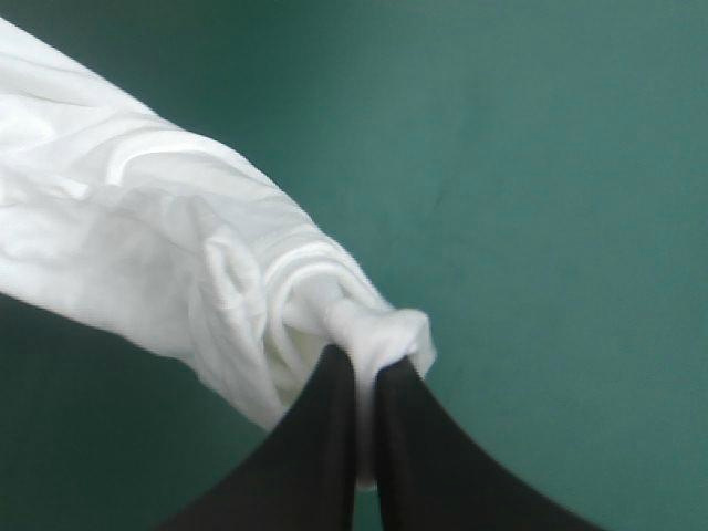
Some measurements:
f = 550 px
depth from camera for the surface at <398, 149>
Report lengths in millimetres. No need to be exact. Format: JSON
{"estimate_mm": 334}
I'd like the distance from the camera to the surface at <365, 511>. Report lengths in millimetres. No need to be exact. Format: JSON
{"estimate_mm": 324}
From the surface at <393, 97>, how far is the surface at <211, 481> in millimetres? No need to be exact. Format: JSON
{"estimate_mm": 254}
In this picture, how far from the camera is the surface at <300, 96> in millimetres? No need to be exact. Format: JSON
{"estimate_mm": 337}
